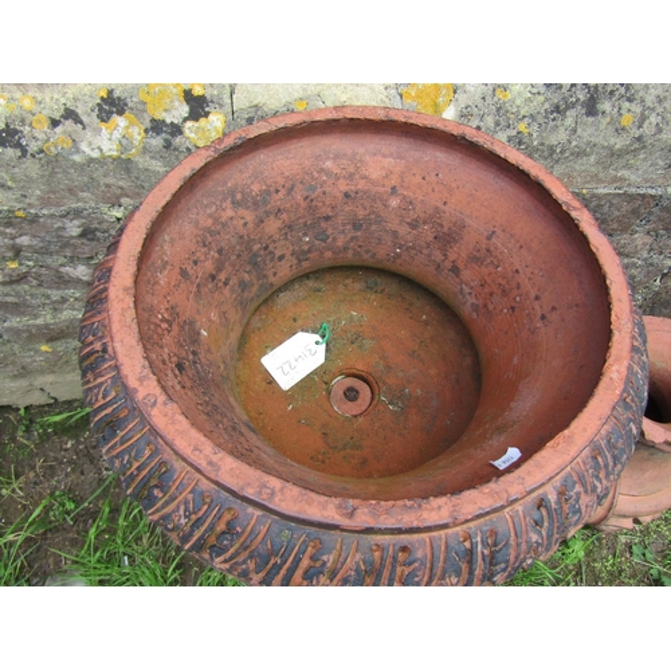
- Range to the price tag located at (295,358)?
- 884 mm.
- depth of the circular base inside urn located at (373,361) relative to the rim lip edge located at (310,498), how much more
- 243 mm.
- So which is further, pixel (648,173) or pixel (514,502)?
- Pixel (648,173).
